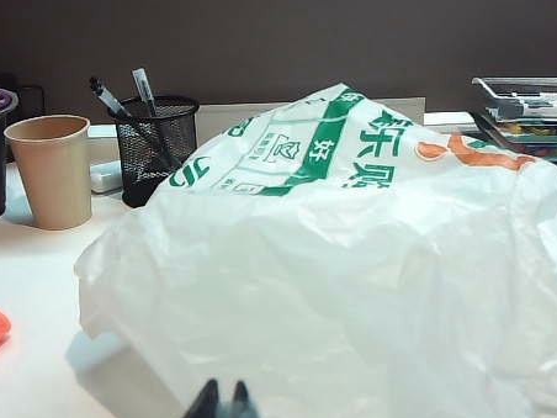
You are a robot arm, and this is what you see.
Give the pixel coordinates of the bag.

<392, 275>

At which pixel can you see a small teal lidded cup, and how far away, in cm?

I can't answer that: there isn't a small teal lidded cup in the photo.

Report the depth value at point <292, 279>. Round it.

Approximately 28 cm

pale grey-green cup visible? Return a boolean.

False

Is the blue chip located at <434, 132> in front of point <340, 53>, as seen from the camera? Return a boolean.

This photo doesn't show any blue chip.

